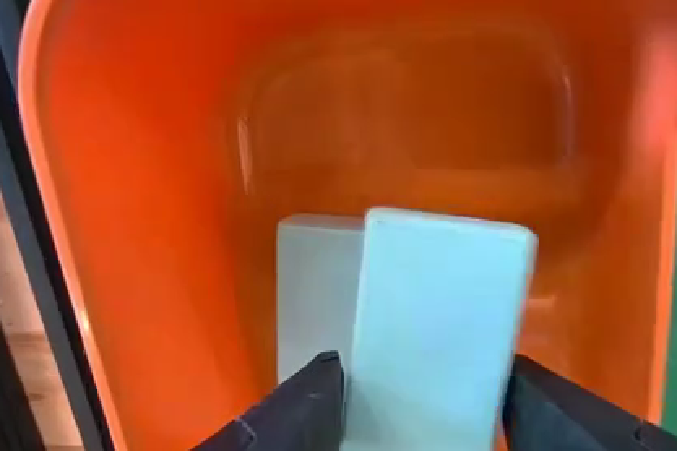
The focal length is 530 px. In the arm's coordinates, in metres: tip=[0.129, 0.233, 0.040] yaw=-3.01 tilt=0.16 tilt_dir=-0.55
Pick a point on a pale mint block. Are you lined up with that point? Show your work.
Pale mint block: pixel (437, 344)
Where the gripper would land: (423, 375)
Offset right in the picture: about 0.003 m
Offset up in the picture: about 0.013 m
Picture right, in the arm's axes = (cos(yaw), sin(yaw)) = (cos(-3.01), sin(-3.01)) = (-0.991, -0.131)
Picture up, in the arm's axes = (-sin(yaw), cos(yaw)) = (0.131, -0.991)
Move = offset right * picture right + offset up * picture up = 0.003 * (-0.991, -0.131) + 0.013 * (0.131, -0.991) = (-0.001, -0.013) m
Goal = tip + move = (0.129, 0.233) + (-0.001, -0.013) = (0.128, 0.220) m
Distance to move = sqrt((-0.001)^2 + (-0.013)^2) = 0.013 m
Lined up (within 0.02 m)? 0.013 < 0.02, so yes
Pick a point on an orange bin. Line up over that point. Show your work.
Orange bin: pixel (94, 180)
Where the gripper would land: (423, 375)
Offset right in the picture: about -0.055 m
Offset up in the picture: about 0.041 m
Picture right, in the arm's axes = (cos(yaw), sin(yaw)) = (cos(-3.01), sin(-3.01)) = (-0.991, -0.131)
Picture up, in the arm's axes = (-sin(yaw), cos(yaw)) = (0.131, -0.991)
Move = offset right * picture right + offset up * picture up = -0.055 * (-0.991, -0.131) + 0.041 * (0.131, -0.991) = (0.060, -0.033) m
Goal = tip + move = (0.129, 0.233) + (0.060, -0.033) = (0.189, 0.200) m
Distance to move = sqrt(0.060^2 + (-0.033)^2) = 0.068 m
Already lined up (within 0.02 m)? 0.068 >= 0.02, so no
